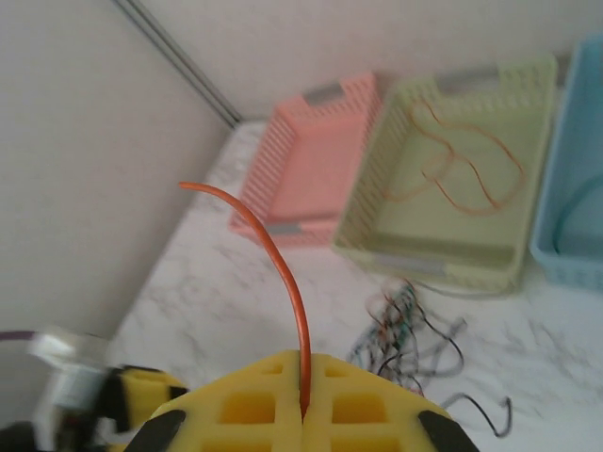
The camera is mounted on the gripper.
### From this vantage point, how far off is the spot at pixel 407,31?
Depth: 554 millimeters.

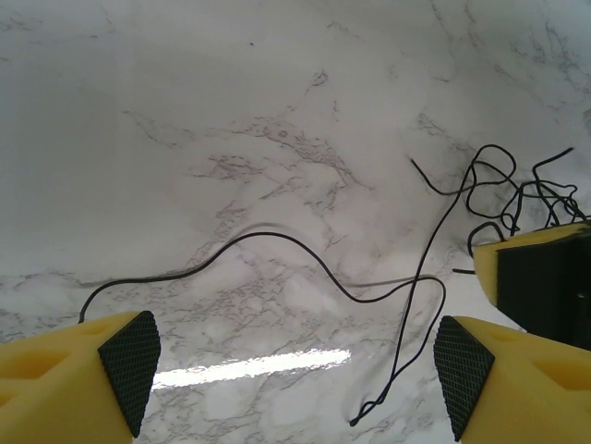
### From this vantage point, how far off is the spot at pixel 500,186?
Depth: 295 millimeters.

